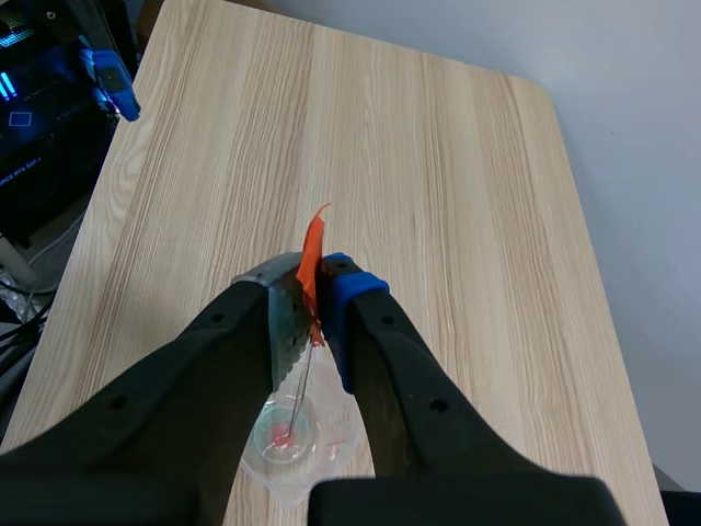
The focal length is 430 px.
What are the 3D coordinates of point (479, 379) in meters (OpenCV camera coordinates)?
(0.126, 0.123, 0.440)

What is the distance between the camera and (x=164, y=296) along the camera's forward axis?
39.8 centimetres

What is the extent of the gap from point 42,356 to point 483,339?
41.3cm

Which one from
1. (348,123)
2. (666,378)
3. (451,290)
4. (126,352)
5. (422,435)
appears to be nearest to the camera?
(422,435)

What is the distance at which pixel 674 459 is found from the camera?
1.068 m

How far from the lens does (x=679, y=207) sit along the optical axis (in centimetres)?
69.7

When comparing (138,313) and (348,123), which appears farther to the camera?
(348,123)

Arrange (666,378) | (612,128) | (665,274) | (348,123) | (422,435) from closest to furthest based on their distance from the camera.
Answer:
(422,435)
(348,123)
(612,128)
(665,274)
(666,378)

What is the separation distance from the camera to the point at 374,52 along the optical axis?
2.081 ft

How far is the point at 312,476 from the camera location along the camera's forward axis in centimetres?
36.0

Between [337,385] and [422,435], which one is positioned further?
[337,385]

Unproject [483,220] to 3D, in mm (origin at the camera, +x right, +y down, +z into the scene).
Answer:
(159, -50, 539)

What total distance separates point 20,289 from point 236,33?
2.704 feet

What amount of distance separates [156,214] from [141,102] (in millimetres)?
153

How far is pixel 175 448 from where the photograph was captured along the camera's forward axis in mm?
68

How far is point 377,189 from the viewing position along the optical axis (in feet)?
1.704

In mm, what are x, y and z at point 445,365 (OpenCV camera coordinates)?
(90, 107, 438)

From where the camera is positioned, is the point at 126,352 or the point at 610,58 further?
the point at 610,58

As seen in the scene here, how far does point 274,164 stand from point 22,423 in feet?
1.095

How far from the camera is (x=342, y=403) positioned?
393mm

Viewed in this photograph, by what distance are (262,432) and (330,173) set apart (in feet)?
0.967

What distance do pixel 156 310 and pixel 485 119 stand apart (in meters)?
0.511

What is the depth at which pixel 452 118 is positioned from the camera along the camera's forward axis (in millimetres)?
611
